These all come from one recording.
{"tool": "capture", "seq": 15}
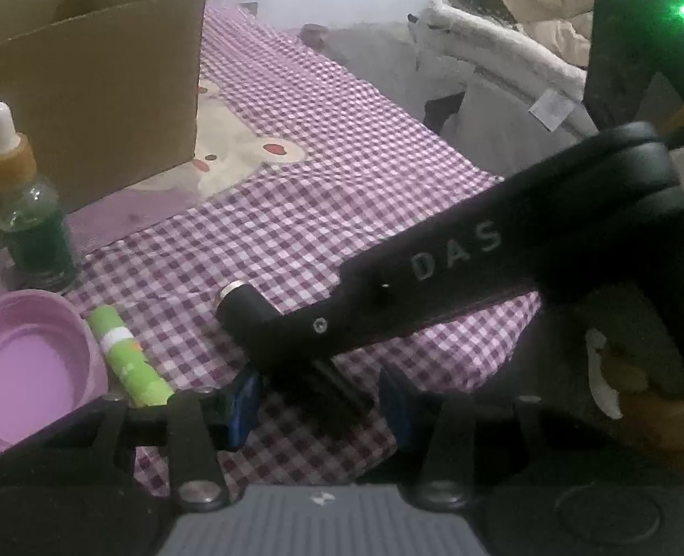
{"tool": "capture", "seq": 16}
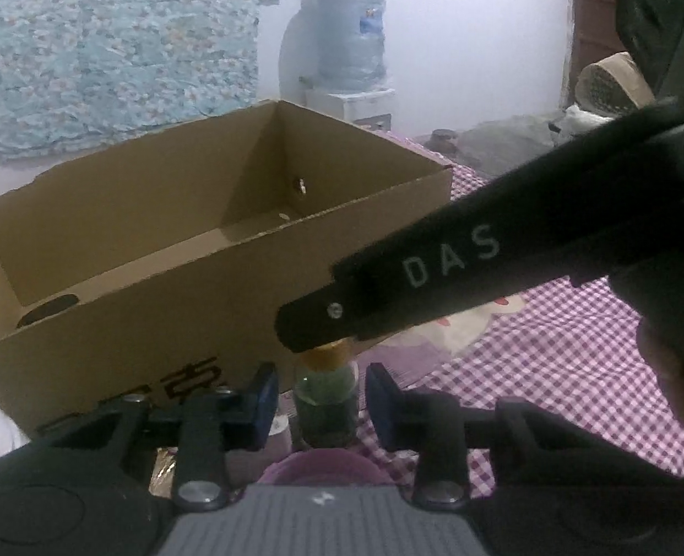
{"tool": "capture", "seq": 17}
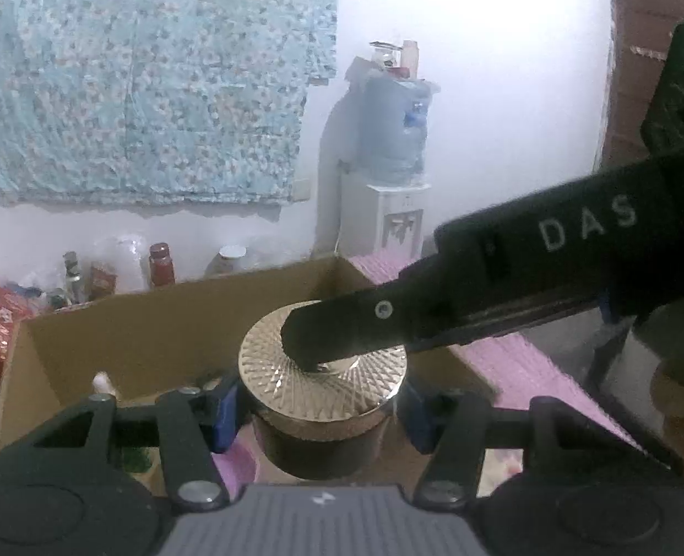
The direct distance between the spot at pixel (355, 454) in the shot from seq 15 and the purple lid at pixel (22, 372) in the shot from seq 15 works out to 15.3 centimetres.
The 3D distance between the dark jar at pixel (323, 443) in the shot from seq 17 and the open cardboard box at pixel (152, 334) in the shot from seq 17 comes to 30.6 centimetres.
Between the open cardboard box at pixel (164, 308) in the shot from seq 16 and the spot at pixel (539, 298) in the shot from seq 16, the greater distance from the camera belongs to the spot at pixel (539, 298) in the shot from seq 16.
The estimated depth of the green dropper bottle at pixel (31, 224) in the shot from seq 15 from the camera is 13.8 centimetres.
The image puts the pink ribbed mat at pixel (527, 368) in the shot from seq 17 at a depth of 48.3 centimetres.
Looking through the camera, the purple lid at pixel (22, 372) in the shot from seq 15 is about 14.1 centimetres away.
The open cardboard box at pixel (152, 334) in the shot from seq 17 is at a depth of 36.8 centimetres.
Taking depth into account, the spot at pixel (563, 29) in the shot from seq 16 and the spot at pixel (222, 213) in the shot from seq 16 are 294.8 centimetres apart.
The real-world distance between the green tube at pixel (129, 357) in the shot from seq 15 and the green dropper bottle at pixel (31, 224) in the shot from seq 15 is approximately 7.2 centimetres.
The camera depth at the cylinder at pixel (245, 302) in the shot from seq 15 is 17.7 centimetres.
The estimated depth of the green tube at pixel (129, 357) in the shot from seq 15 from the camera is 15.4 centimetres.
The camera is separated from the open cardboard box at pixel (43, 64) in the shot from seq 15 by 13.4 centimetres.
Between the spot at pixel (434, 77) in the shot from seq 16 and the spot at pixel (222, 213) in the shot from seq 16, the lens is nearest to the spot at pixel (222, 213) in the shot from seq 16.
